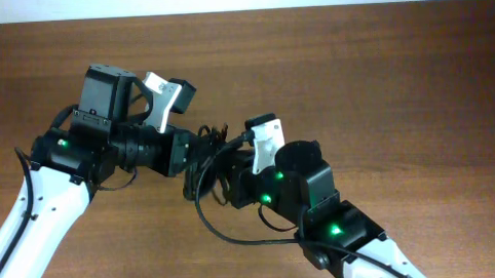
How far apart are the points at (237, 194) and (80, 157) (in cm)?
25.7
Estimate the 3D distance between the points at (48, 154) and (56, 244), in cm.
9.8
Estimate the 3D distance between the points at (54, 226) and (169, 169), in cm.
19.2
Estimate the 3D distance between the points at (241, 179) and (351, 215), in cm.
15.9
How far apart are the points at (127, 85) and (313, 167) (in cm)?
24.3
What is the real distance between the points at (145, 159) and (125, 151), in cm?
3.2
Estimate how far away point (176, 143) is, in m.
0.612
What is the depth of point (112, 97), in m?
0.552
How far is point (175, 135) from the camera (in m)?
0.609
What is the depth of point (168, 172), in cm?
62.0
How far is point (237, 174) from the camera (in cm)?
65.8
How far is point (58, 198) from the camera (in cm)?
48.1
